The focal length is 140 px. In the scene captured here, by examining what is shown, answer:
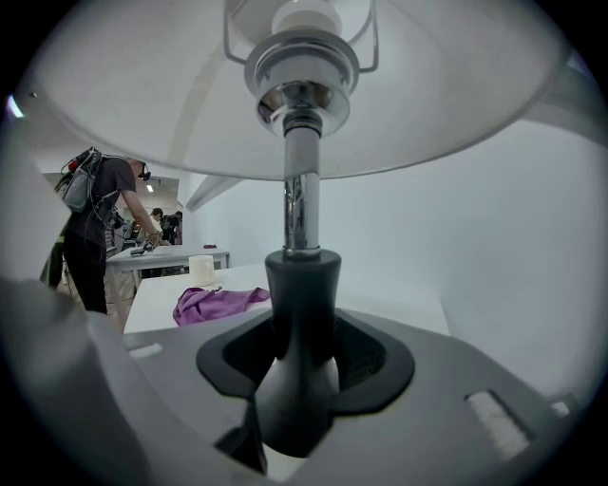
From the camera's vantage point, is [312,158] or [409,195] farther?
[409,195]

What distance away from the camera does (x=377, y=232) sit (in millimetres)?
386

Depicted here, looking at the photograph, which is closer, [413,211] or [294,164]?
[294,164]

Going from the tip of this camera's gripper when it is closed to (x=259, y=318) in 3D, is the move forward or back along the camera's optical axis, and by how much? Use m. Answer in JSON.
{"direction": "back", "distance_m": 0.024}

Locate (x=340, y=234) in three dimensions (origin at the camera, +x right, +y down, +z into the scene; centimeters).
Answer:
(11.0, -1.5, 46.5)

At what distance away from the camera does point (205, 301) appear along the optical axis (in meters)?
0.264

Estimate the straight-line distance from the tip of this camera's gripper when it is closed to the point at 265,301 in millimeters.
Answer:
275

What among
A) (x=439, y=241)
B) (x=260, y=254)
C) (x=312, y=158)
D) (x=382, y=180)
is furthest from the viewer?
(x=260, y=254)

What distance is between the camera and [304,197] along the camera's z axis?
0.240 ft

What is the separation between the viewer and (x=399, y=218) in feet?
1.130

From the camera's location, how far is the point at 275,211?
71.0cm

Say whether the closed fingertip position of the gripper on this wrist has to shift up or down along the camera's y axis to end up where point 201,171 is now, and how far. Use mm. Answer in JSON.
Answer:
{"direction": "up", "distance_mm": 117}

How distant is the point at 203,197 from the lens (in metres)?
1.761

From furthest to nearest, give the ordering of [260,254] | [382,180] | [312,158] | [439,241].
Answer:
[260,254]
[382,180]
[439,241]
[312,158]

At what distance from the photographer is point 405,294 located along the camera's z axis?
0.334 m

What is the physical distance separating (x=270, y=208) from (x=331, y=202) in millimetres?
380

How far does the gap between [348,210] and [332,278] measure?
15.95 inches

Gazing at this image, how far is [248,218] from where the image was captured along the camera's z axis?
89.1 centimetres

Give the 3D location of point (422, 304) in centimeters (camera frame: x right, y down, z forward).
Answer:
(30.6, 17.3, 30.0)

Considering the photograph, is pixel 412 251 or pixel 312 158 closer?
pixel 312 158

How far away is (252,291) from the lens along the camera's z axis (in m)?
0.356

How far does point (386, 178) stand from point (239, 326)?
0.450 m

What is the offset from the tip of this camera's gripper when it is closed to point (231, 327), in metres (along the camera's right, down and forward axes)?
(-0.036, -0.004, -0.040)

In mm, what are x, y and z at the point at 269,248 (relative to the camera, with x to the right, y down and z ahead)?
(-205, 47, 752)

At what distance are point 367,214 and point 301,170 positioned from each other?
381mm

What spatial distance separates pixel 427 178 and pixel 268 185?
713mm
